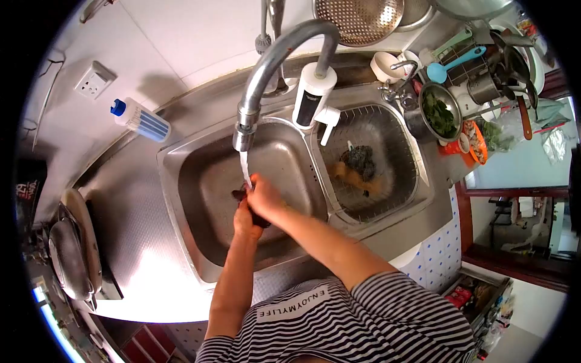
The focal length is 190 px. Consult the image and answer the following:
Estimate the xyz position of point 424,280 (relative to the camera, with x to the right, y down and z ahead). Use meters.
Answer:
(1.167, 0.857, 1.305)

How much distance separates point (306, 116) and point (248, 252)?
0.320m

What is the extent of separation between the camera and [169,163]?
40.4cm

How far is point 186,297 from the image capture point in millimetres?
390

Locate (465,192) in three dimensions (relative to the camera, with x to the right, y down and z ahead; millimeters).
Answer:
(1890, 33, 1493)

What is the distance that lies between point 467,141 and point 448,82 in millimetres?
215

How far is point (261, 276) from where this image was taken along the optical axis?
0.424 meters

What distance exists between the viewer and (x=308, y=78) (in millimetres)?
251

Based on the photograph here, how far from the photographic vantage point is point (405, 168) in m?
0.535

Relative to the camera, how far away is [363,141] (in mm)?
598

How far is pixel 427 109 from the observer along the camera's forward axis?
401mm

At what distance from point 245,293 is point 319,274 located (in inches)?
8.24

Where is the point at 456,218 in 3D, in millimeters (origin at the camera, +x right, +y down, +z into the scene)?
(1630, 305, 1411)

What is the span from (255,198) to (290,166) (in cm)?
22.2

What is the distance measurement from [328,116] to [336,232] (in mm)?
243

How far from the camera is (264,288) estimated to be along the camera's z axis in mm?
423

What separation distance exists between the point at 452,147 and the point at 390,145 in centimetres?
25.0

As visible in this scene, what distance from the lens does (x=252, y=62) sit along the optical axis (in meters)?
0.380
